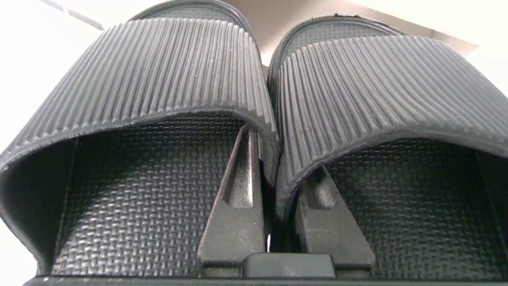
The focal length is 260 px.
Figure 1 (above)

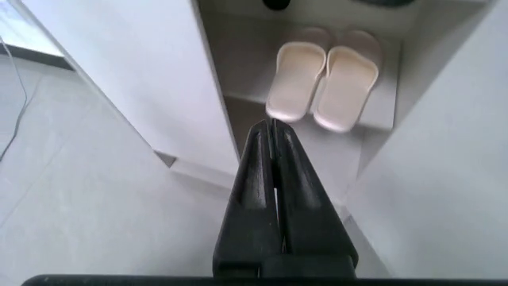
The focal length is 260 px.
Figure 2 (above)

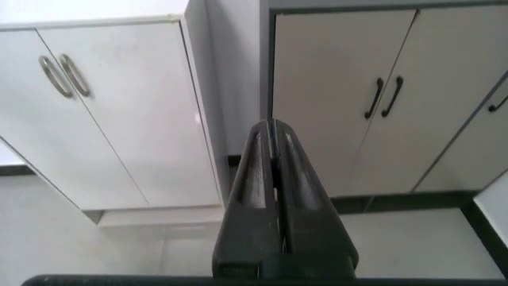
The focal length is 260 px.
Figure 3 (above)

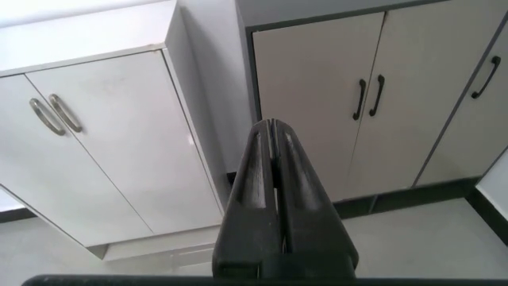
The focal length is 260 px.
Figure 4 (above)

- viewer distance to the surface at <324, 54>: 24.6 inches
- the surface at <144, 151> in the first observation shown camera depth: 5.4 inches
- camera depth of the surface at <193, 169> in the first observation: 5.0 inches
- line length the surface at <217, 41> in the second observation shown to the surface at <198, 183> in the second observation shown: 17.9 inches
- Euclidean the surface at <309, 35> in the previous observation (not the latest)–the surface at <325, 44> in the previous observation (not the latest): 2.0 inches
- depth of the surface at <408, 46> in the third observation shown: 24.5 inches
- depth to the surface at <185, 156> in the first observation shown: 5.2 inches
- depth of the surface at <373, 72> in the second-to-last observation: 26.2 inches
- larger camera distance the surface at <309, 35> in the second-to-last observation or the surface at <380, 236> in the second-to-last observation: the surface at <380, 236> in the second-to-last observation
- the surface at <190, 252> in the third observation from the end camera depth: 30.5 inches
